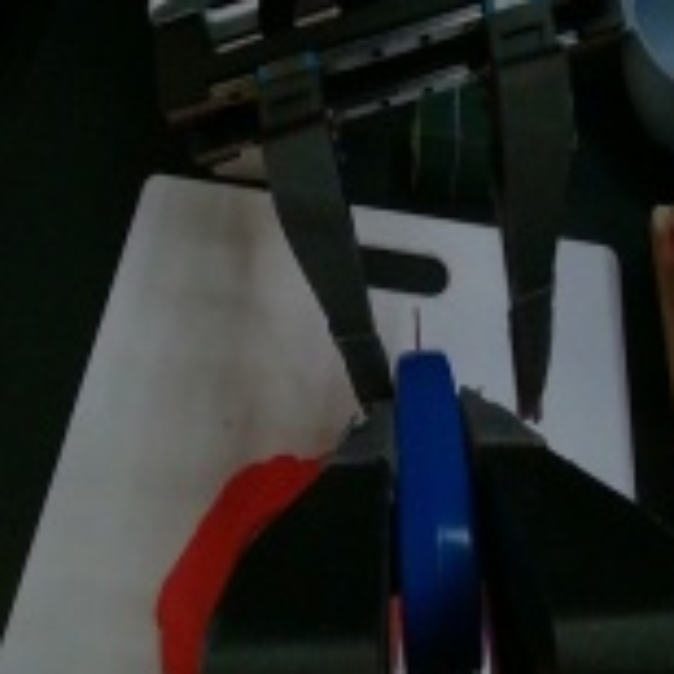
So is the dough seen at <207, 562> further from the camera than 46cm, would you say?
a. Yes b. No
b

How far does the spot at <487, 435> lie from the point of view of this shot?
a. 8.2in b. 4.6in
b

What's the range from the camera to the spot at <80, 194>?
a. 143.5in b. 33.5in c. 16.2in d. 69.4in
c

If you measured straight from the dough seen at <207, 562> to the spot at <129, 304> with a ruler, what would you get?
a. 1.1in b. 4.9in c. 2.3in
b

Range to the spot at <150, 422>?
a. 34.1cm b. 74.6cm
a

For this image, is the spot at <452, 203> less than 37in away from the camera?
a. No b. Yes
b

